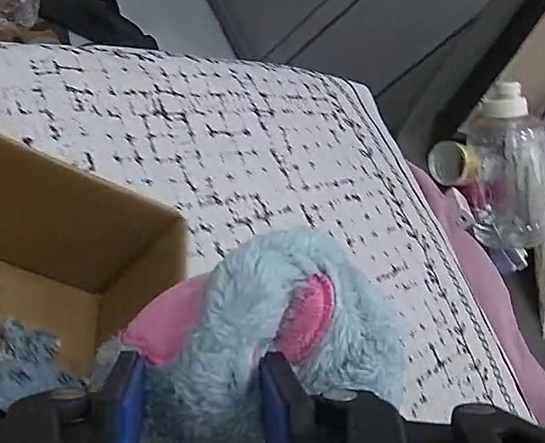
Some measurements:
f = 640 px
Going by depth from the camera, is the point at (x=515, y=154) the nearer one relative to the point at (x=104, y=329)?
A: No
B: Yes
A
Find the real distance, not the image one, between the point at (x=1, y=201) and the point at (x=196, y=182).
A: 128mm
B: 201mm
B
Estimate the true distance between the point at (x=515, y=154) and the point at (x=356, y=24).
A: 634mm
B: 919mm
A
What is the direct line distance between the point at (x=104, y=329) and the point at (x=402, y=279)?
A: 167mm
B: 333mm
B
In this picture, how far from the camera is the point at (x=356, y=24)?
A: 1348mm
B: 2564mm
A
